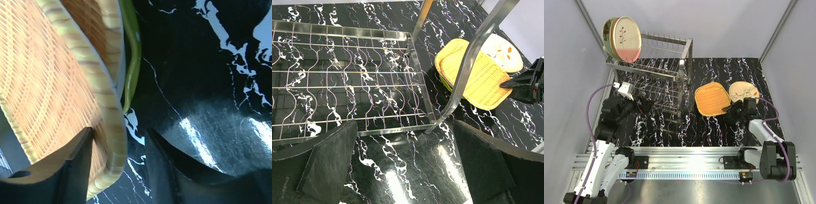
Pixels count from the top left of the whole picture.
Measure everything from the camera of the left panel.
What is the depth value of the lime plate seen at [133, 50]?
A. 6.5 inches B. 10.8 inches C. 3.9 inches
Answer:
A. 6.5 inches
Estimate the true distance between the lime plate seen at [133, 50] and the spot at [184, 61].
A. 0.8 inches B. 1.5 inches
Answer:
B. 1.5 inches
Checking: how far is the spot at [61, 166] from my camera right now?
A. 3.2 inches B. 6.9 inches C. 15.2 inches
Answer:
A. 3.2 inches
Which is the more faraway one, the spot at [128, 4] or the spot at [265, 24]?
A. the spot at [265, 24] B. the spot at [128, 4]
Answer:
B. the spot at [128, 4]
what is distance of the spot at [17, 128] to the camera
A. 10.0 inches B. 5.4 inches
Answer:
A. 10.0 inches
